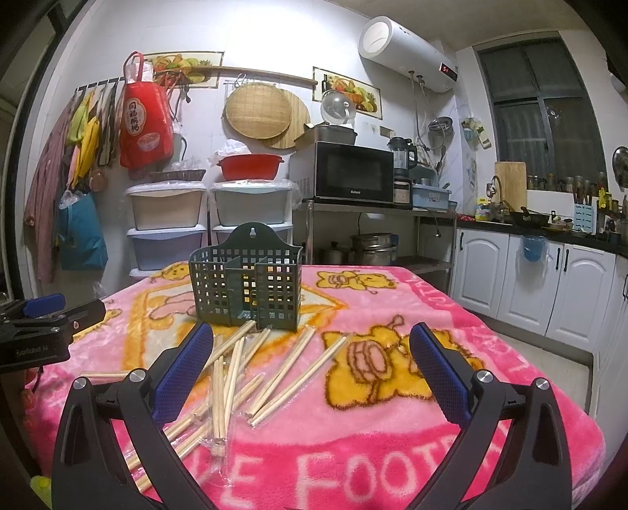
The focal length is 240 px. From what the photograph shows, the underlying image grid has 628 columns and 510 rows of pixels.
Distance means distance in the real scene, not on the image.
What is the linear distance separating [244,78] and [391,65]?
1111mm

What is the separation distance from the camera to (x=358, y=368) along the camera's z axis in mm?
261

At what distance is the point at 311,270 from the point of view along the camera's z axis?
727 mm

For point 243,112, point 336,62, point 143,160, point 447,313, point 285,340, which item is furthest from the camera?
point 336,62

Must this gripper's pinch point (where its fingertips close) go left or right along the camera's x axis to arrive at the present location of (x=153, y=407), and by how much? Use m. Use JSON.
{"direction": "left", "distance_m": 0.052}

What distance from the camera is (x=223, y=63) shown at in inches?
39.24

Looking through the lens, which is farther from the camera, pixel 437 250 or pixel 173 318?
pixel 437 250

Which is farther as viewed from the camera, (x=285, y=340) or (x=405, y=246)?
(x=405, y=246)

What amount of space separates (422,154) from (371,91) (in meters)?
0.674

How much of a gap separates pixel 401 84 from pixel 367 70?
0.364 metres

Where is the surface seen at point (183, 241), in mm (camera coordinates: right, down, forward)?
(-500, -65, 850)

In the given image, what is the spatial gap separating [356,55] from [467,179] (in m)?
1.388

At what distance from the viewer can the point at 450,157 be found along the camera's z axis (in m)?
1.699

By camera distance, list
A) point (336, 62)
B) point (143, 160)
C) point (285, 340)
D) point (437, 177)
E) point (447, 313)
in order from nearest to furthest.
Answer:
point (285, 340) → point (447, 313) → point (143, 160) → point (336, 62) → point (437, 177)

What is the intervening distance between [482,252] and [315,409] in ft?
5.341

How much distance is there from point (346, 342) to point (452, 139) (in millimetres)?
2104

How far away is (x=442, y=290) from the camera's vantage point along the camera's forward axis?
1.610 m

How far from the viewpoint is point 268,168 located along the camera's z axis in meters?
0.960

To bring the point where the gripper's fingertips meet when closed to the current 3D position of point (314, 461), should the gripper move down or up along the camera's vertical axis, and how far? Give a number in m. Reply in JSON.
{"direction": "down", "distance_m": 0.116}

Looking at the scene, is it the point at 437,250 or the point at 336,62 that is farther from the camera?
the point at 437,250

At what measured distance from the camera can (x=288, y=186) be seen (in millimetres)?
940

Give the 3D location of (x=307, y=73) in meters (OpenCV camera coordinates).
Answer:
(-0.029, -1.200, 1.230)

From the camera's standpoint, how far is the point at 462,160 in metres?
1.630

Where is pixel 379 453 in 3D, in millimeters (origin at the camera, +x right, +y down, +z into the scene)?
(53, 153, 137)

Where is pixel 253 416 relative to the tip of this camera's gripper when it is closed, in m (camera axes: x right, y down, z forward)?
(-0.053, 0.105, 0.048)

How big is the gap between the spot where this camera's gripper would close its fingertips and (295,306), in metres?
0.223

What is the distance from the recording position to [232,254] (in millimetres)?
410
